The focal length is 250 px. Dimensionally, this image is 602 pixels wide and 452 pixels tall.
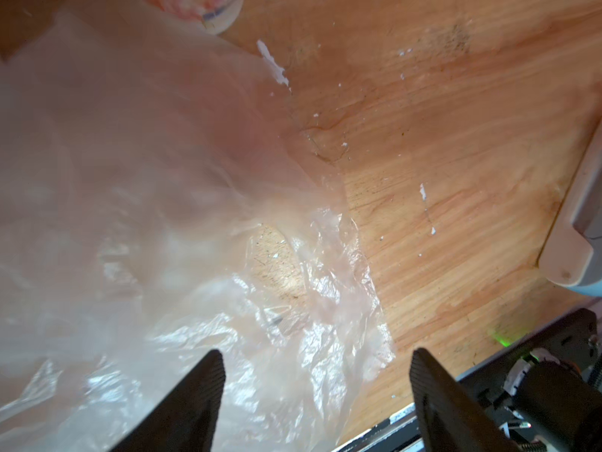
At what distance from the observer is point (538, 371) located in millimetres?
241

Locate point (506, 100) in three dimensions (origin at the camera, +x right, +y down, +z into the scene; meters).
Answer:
(0.169, -0.096, 0.195)

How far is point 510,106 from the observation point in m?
0.20

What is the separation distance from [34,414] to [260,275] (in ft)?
0.53

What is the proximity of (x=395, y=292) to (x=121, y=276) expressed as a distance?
0.20 meters

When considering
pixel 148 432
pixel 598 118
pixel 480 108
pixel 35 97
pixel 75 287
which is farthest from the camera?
pixel 598 118

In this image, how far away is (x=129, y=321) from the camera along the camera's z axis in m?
0.17

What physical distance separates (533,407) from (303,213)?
28.2 centimetres

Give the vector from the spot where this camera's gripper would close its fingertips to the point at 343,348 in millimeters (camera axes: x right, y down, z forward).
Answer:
(31, 47, 115)

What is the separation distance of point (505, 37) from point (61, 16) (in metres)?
0.29

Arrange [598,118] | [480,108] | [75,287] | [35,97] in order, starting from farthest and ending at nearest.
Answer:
[598,118], [480,108], [75,287], [35,97]

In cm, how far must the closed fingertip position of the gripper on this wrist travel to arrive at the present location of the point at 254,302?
10.0

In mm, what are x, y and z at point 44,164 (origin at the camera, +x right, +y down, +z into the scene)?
(-141, -32, 147)

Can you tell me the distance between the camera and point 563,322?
0.861 feet

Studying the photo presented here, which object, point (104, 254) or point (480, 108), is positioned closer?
point (104, 254)

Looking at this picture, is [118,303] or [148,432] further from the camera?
[118,303]

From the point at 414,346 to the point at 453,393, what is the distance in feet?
0.57

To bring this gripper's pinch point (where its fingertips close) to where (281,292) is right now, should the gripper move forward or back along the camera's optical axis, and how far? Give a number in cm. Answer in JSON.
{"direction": "forward", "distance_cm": 9.4}

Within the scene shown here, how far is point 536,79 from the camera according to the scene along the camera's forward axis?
0.20 metres

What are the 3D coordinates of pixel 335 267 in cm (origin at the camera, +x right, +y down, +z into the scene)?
(2.7, 3.0, 19.5)

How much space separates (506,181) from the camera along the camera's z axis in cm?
21.1

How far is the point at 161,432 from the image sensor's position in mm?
63

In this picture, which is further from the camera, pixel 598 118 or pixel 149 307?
pixel 598 118

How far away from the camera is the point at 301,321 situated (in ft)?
0.65

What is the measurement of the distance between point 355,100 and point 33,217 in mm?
205

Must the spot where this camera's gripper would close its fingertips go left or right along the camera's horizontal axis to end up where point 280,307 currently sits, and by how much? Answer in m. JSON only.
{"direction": "left", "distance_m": 0.021}

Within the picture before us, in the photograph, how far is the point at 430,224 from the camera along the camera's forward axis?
20.4 centimetres
